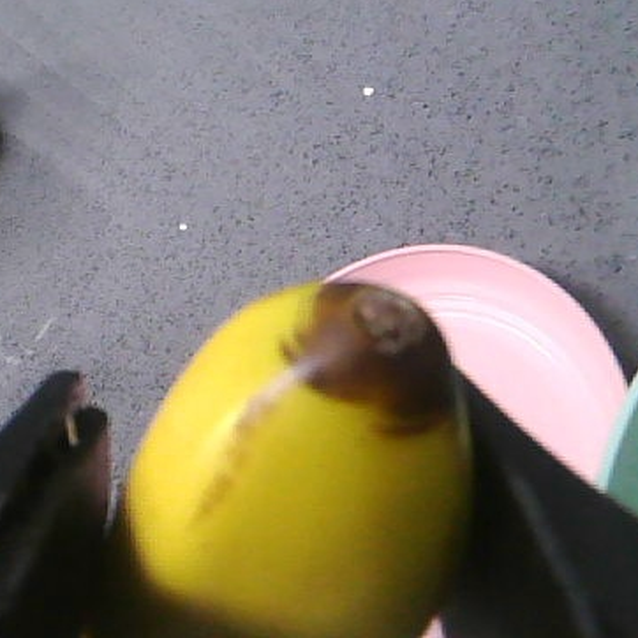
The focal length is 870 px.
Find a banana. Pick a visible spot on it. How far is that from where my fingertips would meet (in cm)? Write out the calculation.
Where the fingertips would meet: pixel (258, 432), depth ≈ 11.7 cm
Banana: pixel (295, 506), depth ≈ 7.6 cm
Forward = object depth - fingertip depth = 7.6 - 11.7 = -4.1 cm
Right of the fingertips ≈ 0.2 cm
Down from the fingertips ≈ -0.5 cm
Distance = √(forward² + right² + down²) = √((-4.1)² + 0.2² + (-0.5)²) = 4.1 cm
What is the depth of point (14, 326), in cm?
62.8
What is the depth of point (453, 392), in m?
0.09
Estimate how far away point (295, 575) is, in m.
0.08
